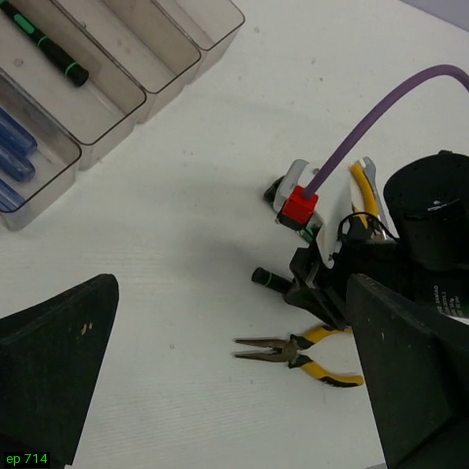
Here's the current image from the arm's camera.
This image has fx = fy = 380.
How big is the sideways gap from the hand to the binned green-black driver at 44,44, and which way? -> 182 millimeters to the left.
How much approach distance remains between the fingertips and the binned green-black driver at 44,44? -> 282 millimeters.
